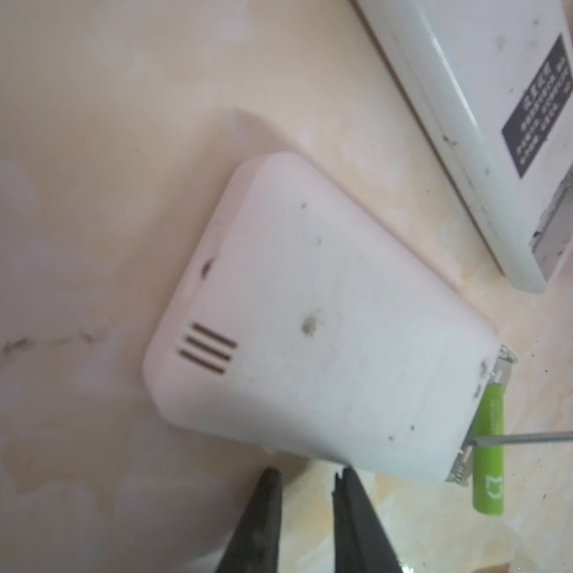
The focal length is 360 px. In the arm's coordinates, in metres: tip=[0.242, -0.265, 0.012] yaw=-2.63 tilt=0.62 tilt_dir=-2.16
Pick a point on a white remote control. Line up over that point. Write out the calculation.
White remote control: at (318, 326)
Where the gripper would land: (288, 474)
Error right in the image: about -0.003 m
Error up in the image: about 0.045 m
Image right, in the arm's axes = (cos(yaw), sin(yaw)) = (cos(-2.63), sin(-2.63)) = (-0.872, -0.490)
Image up, in the arm's axes = (-sin(yaw), cos(yaw)) = (0.490, -0.872)
Move = error right * image right + error up * image up = -0.003 * (-0.872, -0.490) + 0.045 * (0.490, -0.872) = (0.025, -0.038) m
Goal = tip + move = (0.242, -0.265) + (0.025, -0.038) = (0.267, -0.303) m
Length of the move = sqrt(0.025^2 + (-0.038)^2) = 0.045 m
Lined up before the move (within 0.02 m)? 0.045 >= 0.02, so no
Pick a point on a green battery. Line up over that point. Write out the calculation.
Green battery: at (491, 453)
Where the gripper would land: (288, 474)
Error right in the image: about 0.065 m
Error up in the image: about -0.005 m, after correcting for the viewing angle (in raw pixels, the point is above the landing spot)
Image right, in the arm's axes = (cos(yaw), sin(yaw)) = (cos(-2.63), sin(-2.63)) = (-0.872, -0.490)
Image up, in the arm's axes = (-sin(yaw), cos(yaw)) = (0.490, -0.872)
Move = error right * image right + error up * image up = 0.065 * (-0.872, -0.490) + (-0.005) * (0.490, -0.872) = (-0.059, -0.027) m
Goal = tip + move = (0.242, -0.265) + (-0.059, -0.027) = (0.183, -0.292) m
Length of the move = sqrt((-0.059)^2 + (-0.027)^2) = 0.065 m
Lined up before the move (within 0.02 m)? 0.065 >= 0.02, so no
